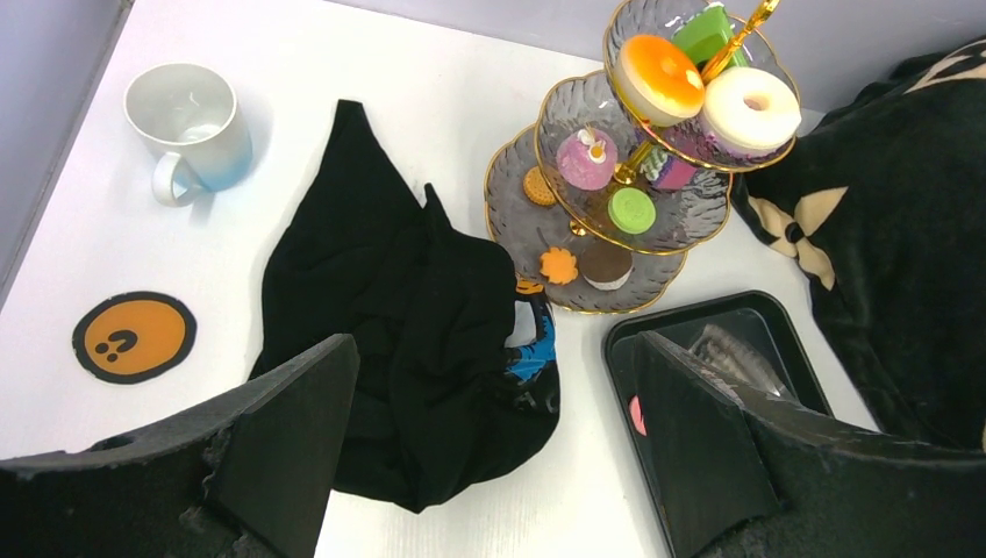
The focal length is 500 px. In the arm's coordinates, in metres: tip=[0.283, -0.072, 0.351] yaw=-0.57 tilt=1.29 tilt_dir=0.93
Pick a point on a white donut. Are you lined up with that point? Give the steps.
White donut: pixel (751, 111)
Spot straight below the gripper: (421, 436)
Gap right in the image ≈ 0.198 m
Gap up in the image ≈ 0.197 m
Image right, in the arm's axes = (cos(yaw), sin(yaw)) = (cos(-0.57), sin(-0.57)) = (0.842, -0.540)
Image up, in the arm's axes = (-sin(yaw), cos(yaw)) = (0.540, 0.842)
Move = gap right × image right + gap up × image up = 0.198 × (0.842, -0.540) + 0.197 × (0.540, 0.842) = (0.273, 0.059) m
New position = tip + move = (0.283, -0.072) + (0.273, 0.059) = (0.556, -0.013) m
Distance to move = √(0.273² + 0.059²) = 0.279 m
Lined up (within 0.02 m)? 0.279 ≥ 0.02, so no
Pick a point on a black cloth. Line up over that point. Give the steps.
Black cloth: pixel (374, 276)
Spot straight below the gripper: (421, 436)
Gap right in the image ≈ -0.047 m
Gap up in the image ≈ 0.141 m
Image right, in the arm's axes = (cos(yaw), sin(yaw)) = (cos(-0.57), sin(-0.57)) = (0.842, -0.540)
Image up, in the arm's axes = (-sin(yaw), cos(yaw)) = (0.540, 0.842)
Move = gap right × image right + gap up × image up = -0.047 × (0.842, -0.540) + 0.141 × (0.540, 0.842) = (0.037, 0.144) m
New position = tip + move = (0.283, -0.072) + (0.037, 0.144) = (0.320, 0.072) m
Distance to move = √(0.037² + 0.144²) = 0.149 m
Already lined up (within 0.02 m)? 0.149 ≥ 0.02, so no
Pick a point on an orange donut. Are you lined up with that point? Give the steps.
Orange donut: pixel (658, 78)
Spot straight below the gripper: (421, 436)
Gap right in the image ≈ 0.128 m
Gap up in the image ≈ 0.208 m
Image right, in the arm's axes = (cos(yaw), sin(yaw)) = (cos(-0.57), sin(-0.57)) = (0.842, -0.540)
Image up, in the arm's axes = (-sin(yaw), cos(yaw)) = (0.540, 0.842)
Move = gap right × image right + gap up × image up = 0.128 × (0.842, -0.540) + 0.208 × (0.540, 0.842) = (0.220, 0.106) m
New position = tip + move = (0.283, -0.072) + (0.220, 0.106) = (0.503, 0.034) m
Distance to move = √(0.220² + 0.106²) = 0.244 m
Lined up (within 0.02 m)? 0.244 ≥ 0.02, so no
